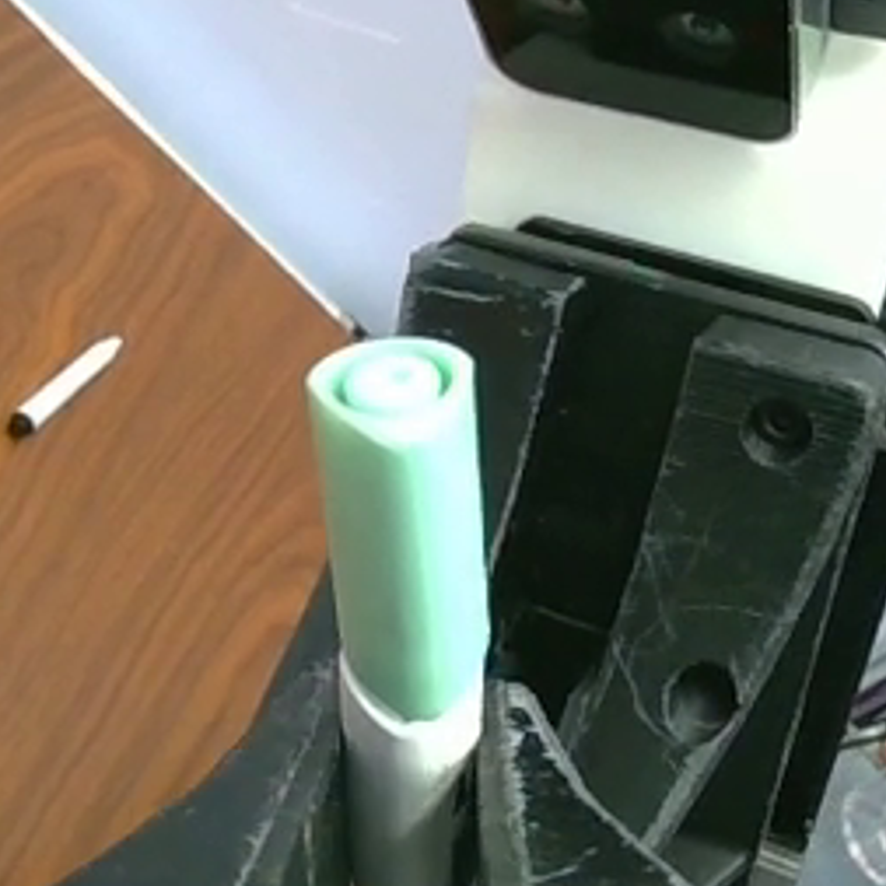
Edge to edge, how wide is the green cap? I need it in cm. Format: JSON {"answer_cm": 1.2}
Find the distance between the green cap and the camera. I need it in cm. Format: JSON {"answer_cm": 9.9}
